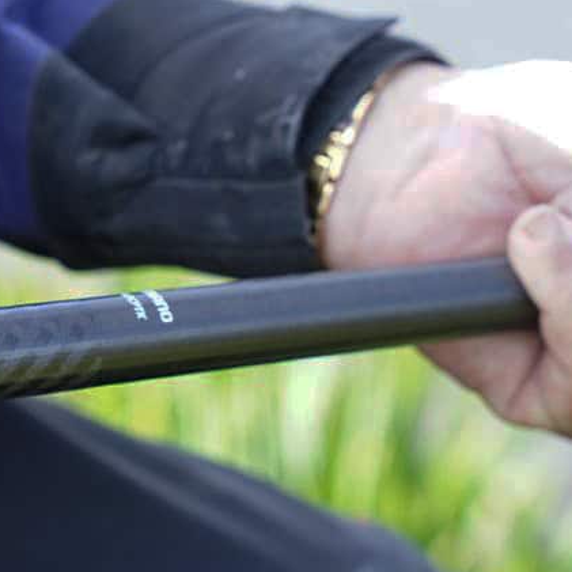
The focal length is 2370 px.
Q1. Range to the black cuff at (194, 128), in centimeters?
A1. 68.8 cm

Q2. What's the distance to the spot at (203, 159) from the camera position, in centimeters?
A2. 68.3 cm

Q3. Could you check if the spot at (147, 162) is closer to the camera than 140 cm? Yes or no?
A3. yes

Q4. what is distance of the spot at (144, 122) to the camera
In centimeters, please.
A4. 70.0 cm

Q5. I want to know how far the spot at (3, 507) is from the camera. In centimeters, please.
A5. 68.8 cm

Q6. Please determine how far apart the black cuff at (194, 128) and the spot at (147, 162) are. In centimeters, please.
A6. 1.8 cm

